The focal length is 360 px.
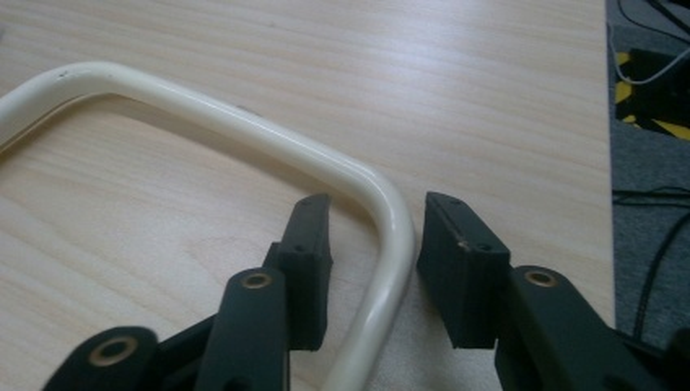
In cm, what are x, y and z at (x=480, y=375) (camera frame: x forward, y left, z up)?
(9.5, -3.7, -4.9)

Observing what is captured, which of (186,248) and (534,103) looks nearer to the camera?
(186,248)

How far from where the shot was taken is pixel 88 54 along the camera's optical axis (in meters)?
0.169

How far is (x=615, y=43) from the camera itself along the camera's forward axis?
118.2 centimetres

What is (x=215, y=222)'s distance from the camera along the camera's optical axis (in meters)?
0.120

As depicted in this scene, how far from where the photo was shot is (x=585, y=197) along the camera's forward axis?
0.403 ft

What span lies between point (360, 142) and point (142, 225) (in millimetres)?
83

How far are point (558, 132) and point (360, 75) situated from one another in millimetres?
85

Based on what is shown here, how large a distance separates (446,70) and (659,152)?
3.852 feet

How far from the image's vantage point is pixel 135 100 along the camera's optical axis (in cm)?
15.1

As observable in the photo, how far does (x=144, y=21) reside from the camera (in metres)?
0.183

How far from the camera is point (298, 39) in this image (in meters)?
0.172

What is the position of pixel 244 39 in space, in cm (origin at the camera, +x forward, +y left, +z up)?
(17.3, 4.9, 7.6)

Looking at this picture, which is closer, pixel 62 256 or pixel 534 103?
pixel 62 256

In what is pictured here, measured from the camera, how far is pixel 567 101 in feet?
0.483

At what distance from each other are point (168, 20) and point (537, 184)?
0.192 m

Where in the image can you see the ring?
(383, 204)

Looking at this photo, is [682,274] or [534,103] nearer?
[534,103]
